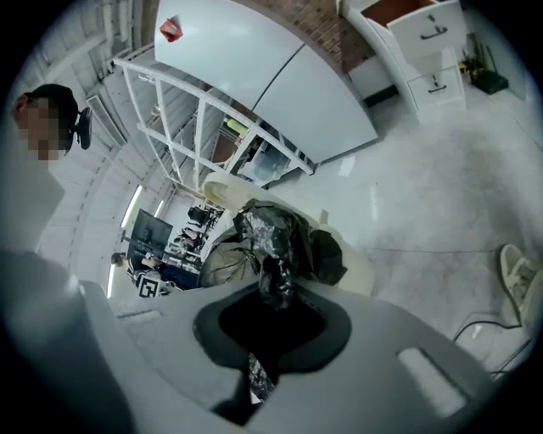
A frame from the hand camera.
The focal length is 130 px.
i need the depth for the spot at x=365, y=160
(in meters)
0.66 m
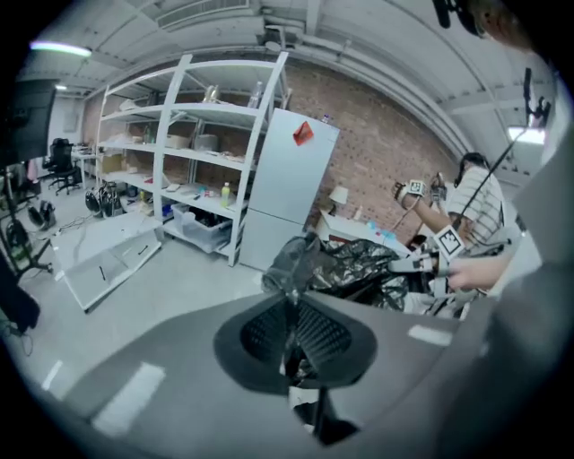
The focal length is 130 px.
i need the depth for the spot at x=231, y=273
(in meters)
1.29 m
